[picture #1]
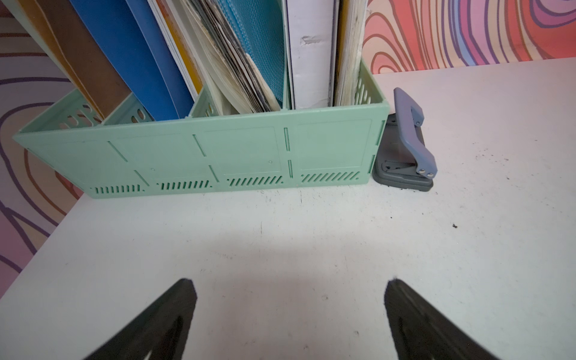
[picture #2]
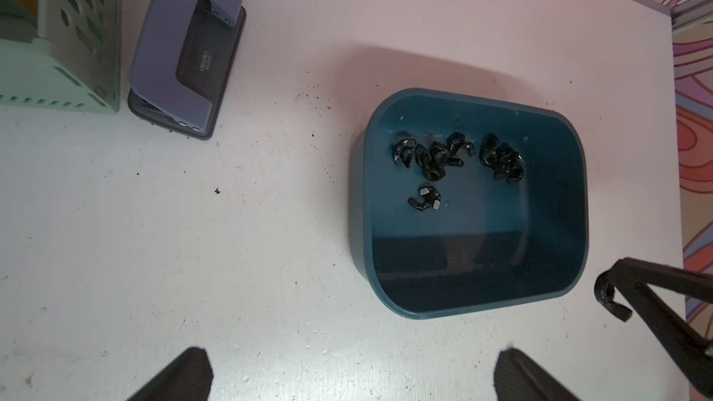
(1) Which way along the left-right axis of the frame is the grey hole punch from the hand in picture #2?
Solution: left
